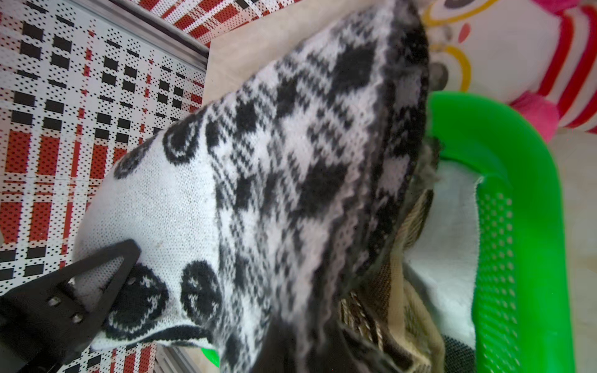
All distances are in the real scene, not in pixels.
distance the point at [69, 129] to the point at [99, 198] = 33.9 cm
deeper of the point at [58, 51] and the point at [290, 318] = the point at [58, 51]
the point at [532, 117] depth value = 14.8 cm
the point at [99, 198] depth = 22.6 cm
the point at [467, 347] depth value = 17.5 cm
